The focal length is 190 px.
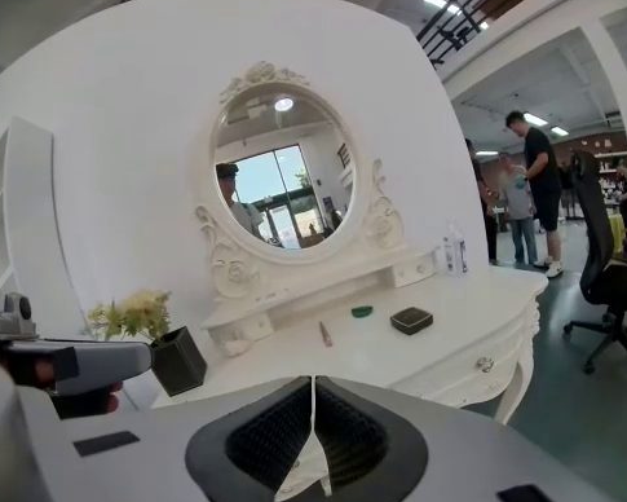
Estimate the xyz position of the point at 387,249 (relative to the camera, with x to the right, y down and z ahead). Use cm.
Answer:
(25.8, -1.1, 66.2)

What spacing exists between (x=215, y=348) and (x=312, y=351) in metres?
0.319

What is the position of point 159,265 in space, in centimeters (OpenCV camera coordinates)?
(-50.2, 3.4, 54.9)

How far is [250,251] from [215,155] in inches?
13.22

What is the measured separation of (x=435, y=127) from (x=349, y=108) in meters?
0.436

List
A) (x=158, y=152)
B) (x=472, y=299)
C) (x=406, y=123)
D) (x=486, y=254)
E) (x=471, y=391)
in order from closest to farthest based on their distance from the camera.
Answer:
(x=471, y=391), (x=472, y=299), (x=158, y=152), (x=406, y=123), (x=486, y=254)

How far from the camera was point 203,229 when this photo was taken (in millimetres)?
556

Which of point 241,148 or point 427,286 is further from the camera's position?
point 241,148

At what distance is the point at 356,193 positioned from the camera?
25.40 inches

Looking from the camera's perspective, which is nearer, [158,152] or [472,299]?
[472,299]

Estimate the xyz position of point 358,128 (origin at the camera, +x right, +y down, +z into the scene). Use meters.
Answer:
(0.152, -0.428, 0.628)

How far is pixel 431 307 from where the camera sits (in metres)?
0.389

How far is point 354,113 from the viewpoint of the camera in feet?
2.105

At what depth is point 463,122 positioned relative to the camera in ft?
9.448

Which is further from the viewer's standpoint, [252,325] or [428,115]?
[428,115]

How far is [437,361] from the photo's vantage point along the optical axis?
24.8 centimetres

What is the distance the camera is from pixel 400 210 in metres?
0.681

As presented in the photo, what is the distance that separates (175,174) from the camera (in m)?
0.550

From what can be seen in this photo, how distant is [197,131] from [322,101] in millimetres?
425

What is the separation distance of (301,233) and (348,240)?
15.4 centimetres

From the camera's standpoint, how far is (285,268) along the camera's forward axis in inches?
24.06

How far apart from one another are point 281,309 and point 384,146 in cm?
68.5

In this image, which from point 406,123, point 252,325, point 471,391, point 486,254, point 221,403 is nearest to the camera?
point 221,403
